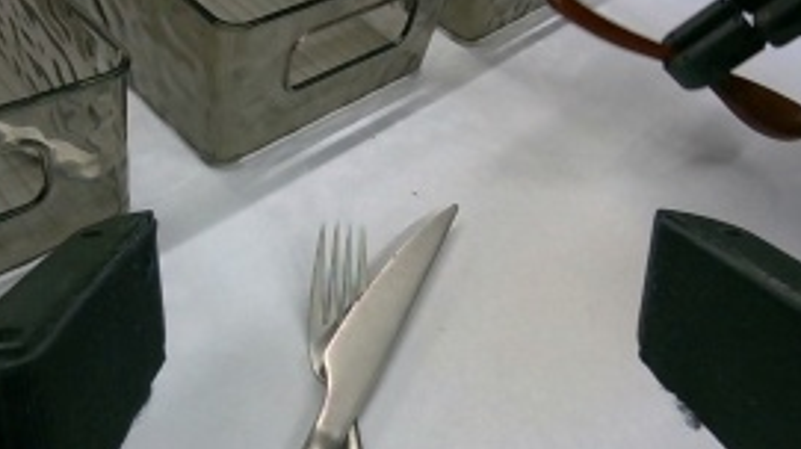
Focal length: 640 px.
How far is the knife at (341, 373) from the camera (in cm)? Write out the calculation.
Real span: about 1.8 cm
Edges: (325, 366), (370, 387)
Span in the image = sqrt((370 - 325)^2 + (387 - 366)^2) = 50 px
Depth = focal length * real span / span in the image = 640 * 1.8 / 50 = 23.0 cm
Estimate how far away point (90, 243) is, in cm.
8.6
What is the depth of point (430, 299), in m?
0.267
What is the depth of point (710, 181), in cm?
36.1
